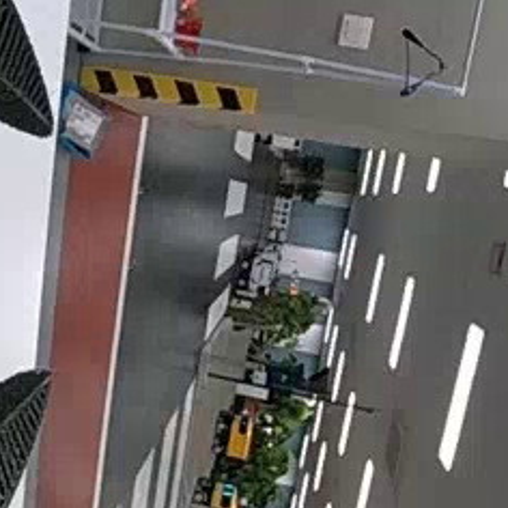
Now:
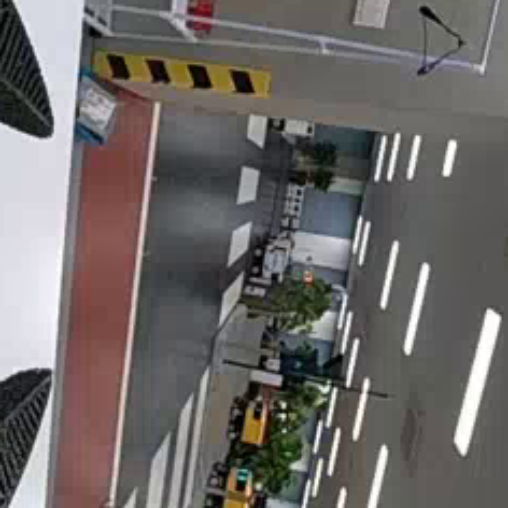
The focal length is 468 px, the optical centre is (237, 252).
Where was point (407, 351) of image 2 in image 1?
[393, 366]
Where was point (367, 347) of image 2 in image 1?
[352, 361]
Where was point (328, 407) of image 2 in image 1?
[314, 421]
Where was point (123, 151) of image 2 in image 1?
[110, 165]
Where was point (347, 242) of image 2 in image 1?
[334, 255]
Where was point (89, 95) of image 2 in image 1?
[76, 110]
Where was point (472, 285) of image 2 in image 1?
[456, 300]
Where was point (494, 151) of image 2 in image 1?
[475, 169]
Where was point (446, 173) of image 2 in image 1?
[431, 188]
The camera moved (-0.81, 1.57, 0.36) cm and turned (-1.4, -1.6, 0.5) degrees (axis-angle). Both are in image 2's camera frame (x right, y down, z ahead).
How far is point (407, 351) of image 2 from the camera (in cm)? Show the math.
Match in image 1: (393, 366)
Lens distortion: small
With the camera's turn undone = (393, 366) rotated by (1.4, 1.6, -0.5) degrees = (408, 354)
Disparity in y = 354 - 351 = 3 px, too small to triangulate
Depth by eye ≈ 629.5 cm
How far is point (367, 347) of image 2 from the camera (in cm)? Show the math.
Match in image 1: (352, 361)
Lens distortion: small
With the camera's turn undone = (352, 361) rotated by (1.4, 1.6, -0.5) degrees = (366, 349)
Disparity in y = 349 - 347 = 2 px, too small to triangulate
Depth by eye ≈ 931.4 cm
